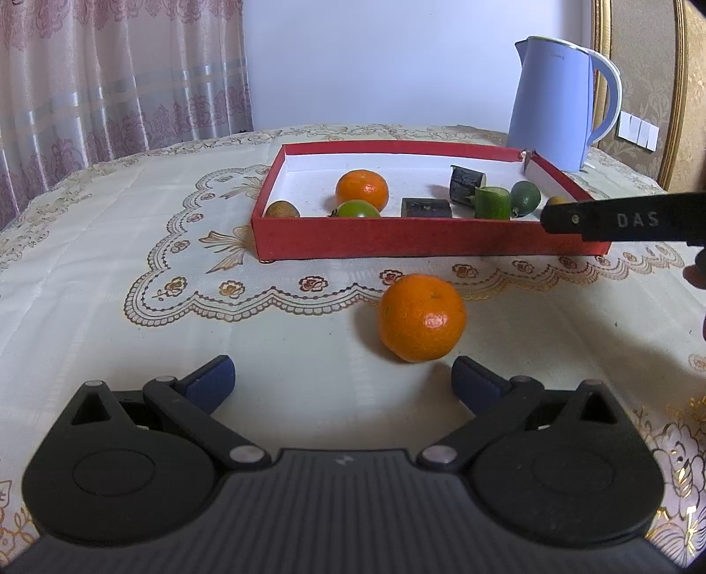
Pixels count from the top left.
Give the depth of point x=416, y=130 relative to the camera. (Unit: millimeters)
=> 556
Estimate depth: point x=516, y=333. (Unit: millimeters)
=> 168
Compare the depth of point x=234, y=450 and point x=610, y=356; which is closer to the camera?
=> point x=234, y=450
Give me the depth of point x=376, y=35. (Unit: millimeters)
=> 866
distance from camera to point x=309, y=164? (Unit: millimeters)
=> 352
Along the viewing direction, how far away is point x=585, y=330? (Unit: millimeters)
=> 167
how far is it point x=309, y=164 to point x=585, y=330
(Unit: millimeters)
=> 311
